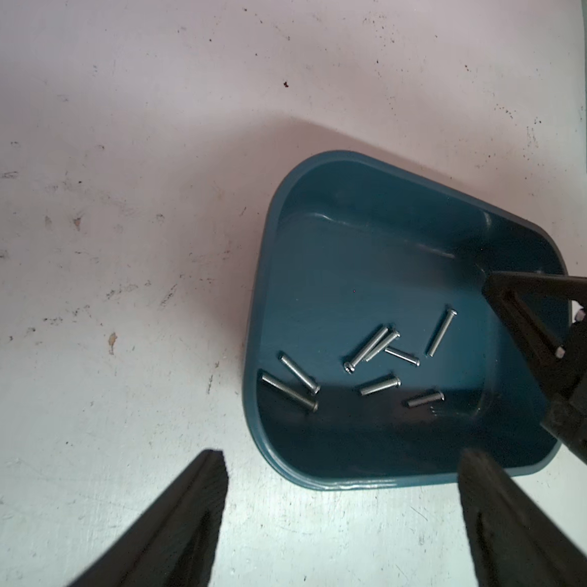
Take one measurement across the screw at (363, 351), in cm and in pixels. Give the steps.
Real span ≈ 4.5 cm
Edge pixels: (346, 370), (387, 328)
Span in the image = √((387 - 346)² + (370 - 328)²) = 59 px
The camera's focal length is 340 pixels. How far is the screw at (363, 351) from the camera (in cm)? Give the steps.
Distance = focal length × real span / span in the image = 340 × 4.5 / 59 = 25.9 cm
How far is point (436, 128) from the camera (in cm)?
31.0
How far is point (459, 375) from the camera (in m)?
0.289
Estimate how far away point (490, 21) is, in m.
0.362
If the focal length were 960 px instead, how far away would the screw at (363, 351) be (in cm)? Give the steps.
Distance = focal length × real span / span in the image = 960 × 4.5 / 59 = 73.2 cm
